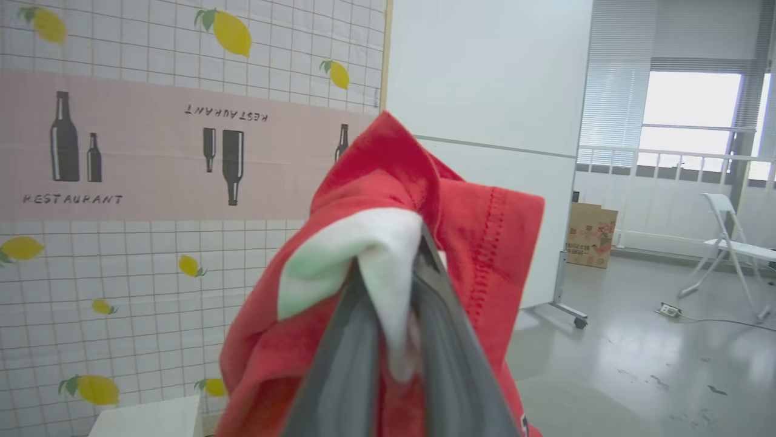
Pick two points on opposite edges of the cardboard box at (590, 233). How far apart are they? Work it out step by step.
True span: about 49.0 cm
Endpoints: (585, 264), (595, 204)
Span in pixels = sqrt((595 - 585)^2 + (264 - 204)^2) = 61 px
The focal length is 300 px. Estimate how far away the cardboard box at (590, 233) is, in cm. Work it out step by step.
Depth = focal length * true span / span in pixels = 300 * 49.0 / 61 = 241.0 cm
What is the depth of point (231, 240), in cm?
71.9
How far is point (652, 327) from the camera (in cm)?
148.2
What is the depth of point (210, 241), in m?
0.70
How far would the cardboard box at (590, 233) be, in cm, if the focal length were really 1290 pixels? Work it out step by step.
Depth = focal length * true span / span in pixels = 1290 * 49.0 / 61 = 1036.2 cm
